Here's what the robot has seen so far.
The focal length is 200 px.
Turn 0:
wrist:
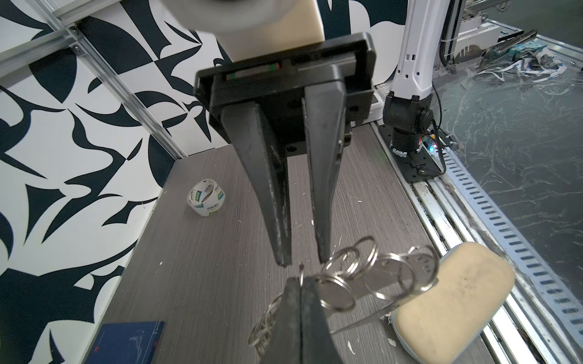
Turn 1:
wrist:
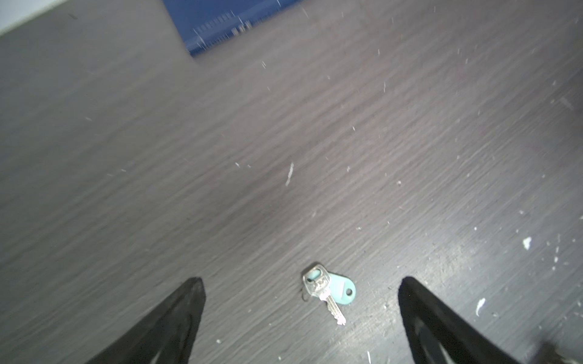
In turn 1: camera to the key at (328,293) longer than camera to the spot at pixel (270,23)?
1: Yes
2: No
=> 2
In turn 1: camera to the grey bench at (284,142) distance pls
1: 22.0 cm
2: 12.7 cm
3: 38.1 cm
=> 1
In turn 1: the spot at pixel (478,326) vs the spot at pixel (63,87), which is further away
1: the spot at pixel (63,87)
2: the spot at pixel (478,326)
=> 1
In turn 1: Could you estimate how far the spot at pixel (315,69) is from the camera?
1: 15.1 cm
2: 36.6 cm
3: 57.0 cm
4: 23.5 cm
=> 4
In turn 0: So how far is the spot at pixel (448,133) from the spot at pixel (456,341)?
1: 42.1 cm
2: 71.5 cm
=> 1
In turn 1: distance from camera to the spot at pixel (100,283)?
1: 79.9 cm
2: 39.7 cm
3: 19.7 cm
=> 3
